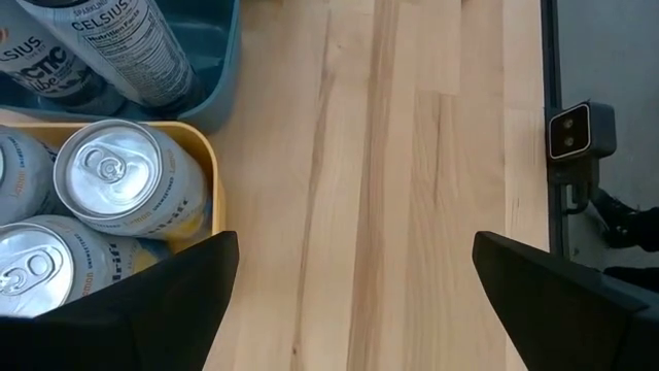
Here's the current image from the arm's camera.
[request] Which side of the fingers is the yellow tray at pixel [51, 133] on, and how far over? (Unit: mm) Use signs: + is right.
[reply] -196
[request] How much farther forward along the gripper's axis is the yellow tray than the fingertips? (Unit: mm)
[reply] 120
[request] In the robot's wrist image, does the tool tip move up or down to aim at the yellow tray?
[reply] up
